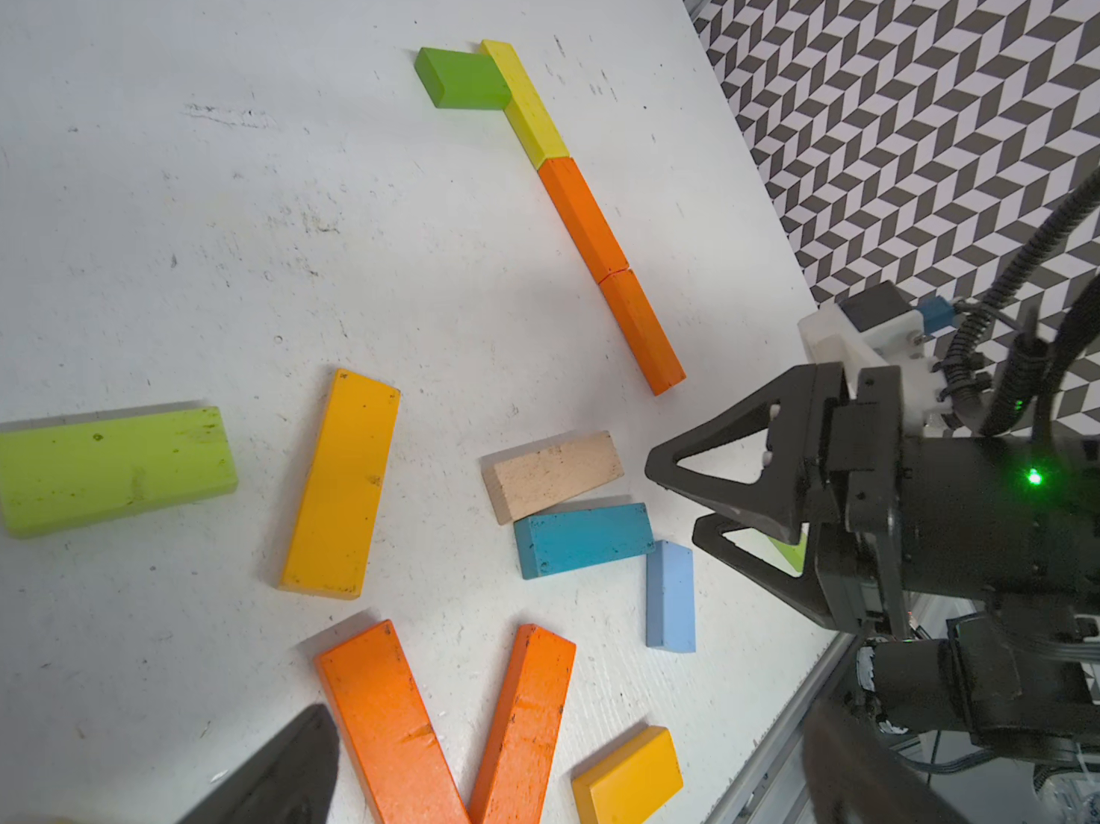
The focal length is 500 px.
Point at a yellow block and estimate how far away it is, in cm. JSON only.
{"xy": [328, 552], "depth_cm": 19.9}
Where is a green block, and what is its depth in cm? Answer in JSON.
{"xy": [99, 471], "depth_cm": 16.6}
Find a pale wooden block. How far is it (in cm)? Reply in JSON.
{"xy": [532, 481], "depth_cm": 27.3}
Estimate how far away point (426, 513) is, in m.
0.244
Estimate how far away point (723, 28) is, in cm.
69.4
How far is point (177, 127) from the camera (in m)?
0.227
